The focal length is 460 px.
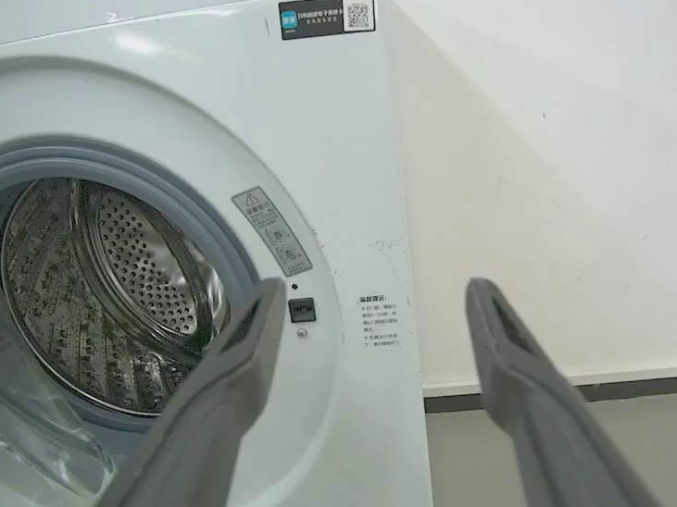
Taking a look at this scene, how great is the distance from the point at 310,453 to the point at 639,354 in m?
0.776

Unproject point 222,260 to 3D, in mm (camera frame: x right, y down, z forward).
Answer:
(-98, 6, 394)

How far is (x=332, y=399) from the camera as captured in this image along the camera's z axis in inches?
16.50

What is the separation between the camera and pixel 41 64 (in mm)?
366

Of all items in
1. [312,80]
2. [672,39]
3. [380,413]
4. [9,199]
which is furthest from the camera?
[672,39]

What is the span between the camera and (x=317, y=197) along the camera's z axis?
1.170 ft

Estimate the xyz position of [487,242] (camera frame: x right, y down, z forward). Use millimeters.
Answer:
(281, -20, 843)

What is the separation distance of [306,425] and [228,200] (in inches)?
8.84

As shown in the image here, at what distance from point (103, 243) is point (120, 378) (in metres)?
0.246

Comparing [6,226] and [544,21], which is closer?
[6,226]

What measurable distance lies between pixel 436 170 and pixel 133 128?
0.559 meters

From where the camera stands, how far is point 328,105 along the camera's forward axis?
0.338 meters

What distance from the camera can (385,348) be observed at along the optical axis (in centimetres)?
38.5

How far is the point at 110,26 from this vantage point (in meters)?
0.346

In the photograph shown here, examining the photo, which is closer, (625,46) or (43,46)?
(43,46)

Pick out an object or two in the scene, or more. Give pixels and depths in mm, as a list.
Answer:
- machine (332,169): 350 mm

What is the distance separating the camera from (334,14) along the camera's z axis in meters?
0.323

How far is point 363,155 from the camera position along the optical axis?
1.129ft
